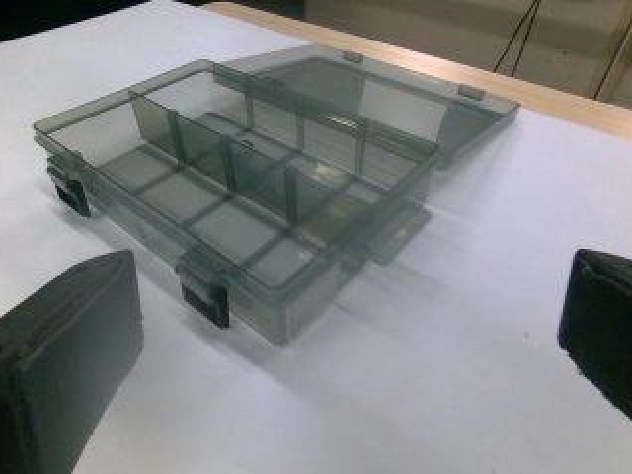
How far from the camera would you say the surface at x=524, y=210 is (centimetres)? Around 25 centimetres
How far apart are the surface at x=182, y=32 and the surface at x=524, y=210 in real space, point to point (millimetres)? Around 407 millimetres
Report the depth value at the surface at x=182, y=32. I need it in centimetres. Around 47 centimetres
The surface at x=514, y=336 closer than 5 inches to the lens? No
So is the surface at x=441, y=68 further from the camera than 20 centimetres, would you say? Yes
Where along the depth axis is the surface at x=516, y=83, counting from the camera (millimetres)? Around 422 millimetres
